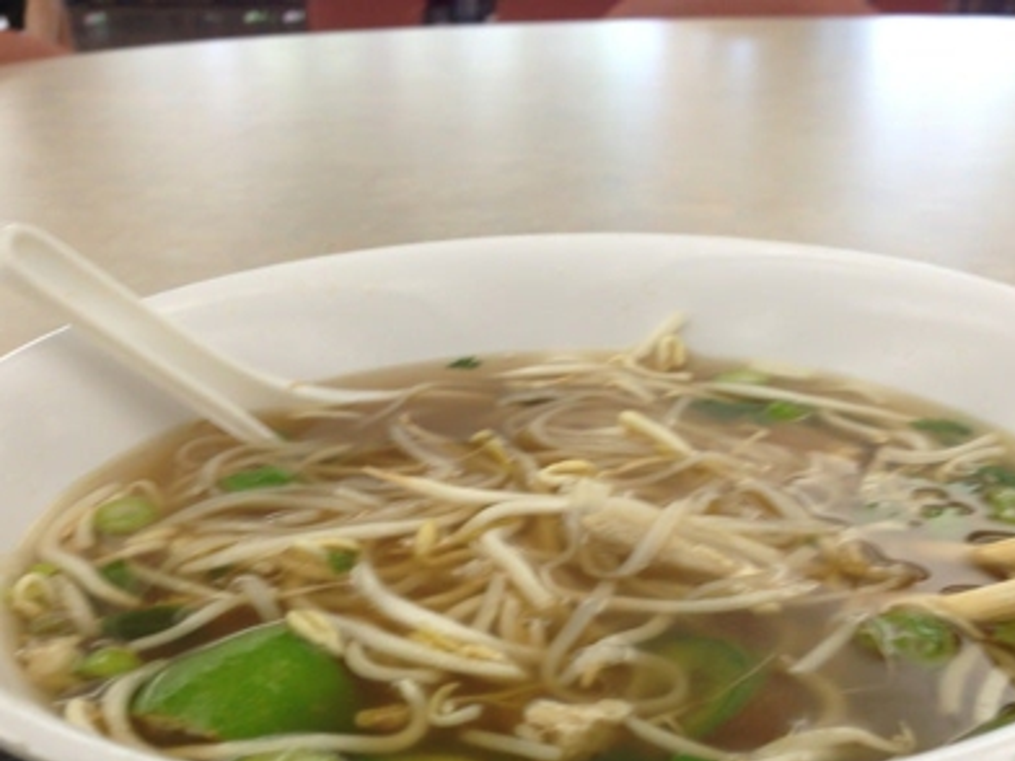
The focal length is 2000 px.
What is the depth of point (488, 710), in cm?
37.9
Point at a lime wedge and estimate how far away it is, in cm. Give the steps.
Position in the image: (249, 689)
Edge pixels: (133, 700), (353, 684)
Apparent size = √((353 - 133)² + (700 - 684)²) = 221 px
Real size ≈ 4.0 cm
Distance = focal length × real size / apparent size = 2000 × 4.0 / 221 = 36.2 cm
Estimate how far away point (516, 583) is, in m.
0.420
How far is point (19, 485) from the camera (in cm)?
40.3
